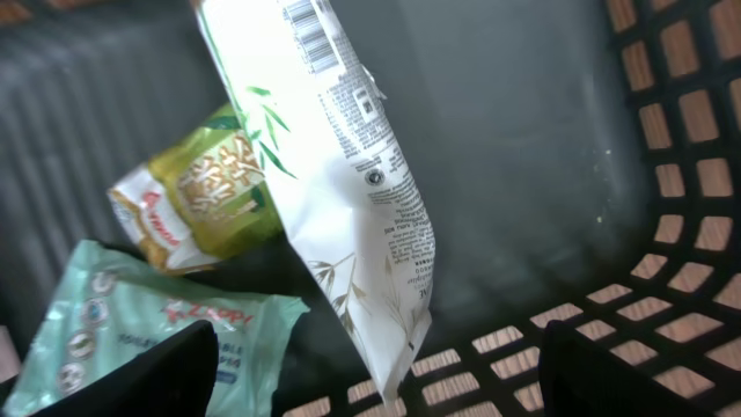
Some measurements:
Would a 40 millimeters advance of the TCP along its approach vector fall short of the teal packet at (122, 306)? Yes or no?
Yes
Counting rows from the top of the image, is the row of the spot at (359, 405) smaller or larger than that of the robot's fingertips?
Larger
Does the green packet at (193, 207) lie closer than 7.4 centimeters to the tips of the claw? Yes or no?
No
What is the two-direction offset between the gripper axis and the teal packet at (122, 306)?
Left 4.8 inches, down 2.0 inches
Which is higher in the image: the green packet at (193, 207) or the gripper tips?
The green packet at (193, 207)
